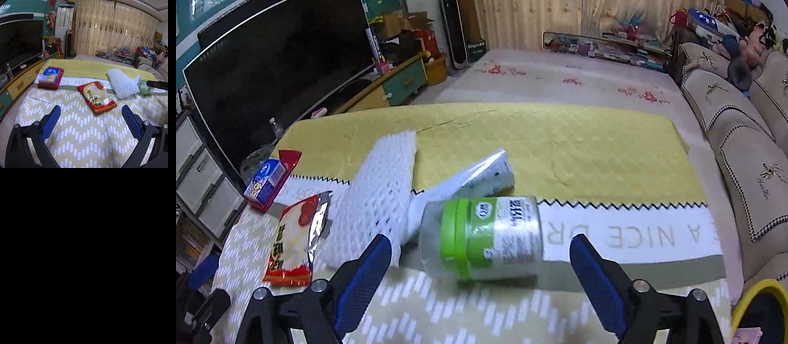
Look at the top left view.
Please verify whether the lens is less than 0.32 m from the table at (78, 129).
yes
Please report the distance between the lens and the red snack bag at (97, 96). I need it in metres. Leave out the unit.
0.198
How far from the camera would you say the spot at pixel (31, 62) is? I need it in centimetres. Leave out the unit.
125.0
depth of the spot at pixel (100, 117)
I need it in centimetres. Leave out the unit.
16.3
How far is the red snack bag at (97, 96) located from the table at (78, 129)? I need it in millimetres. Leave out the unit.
96
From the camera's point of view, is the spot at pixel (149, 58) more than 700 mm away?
yes
